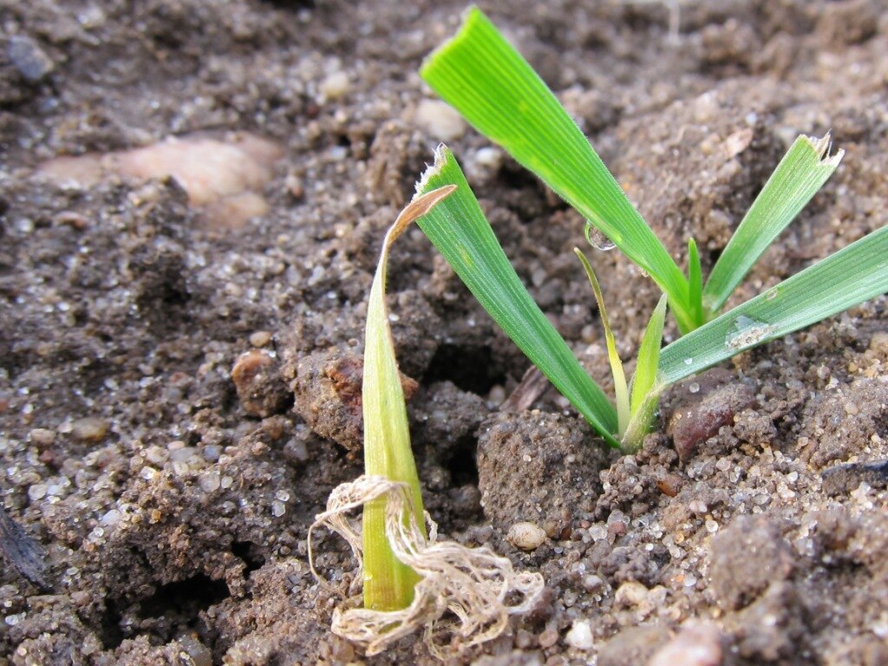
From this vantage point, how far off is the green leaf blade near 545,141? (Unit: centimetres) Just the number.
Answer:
12.4
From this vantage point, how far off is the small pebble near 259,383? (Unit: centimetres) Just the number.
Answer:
14.8
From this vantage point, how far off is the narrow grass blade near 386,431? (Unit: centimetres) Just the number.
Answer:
12.5
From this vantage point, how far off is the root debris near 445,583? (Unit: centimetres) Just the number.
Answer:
12.2
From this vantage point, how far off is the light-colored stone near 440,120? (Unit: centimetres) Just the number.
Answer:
18.0
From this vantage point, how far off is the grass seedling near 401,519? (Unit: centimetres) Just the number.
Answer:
12.4
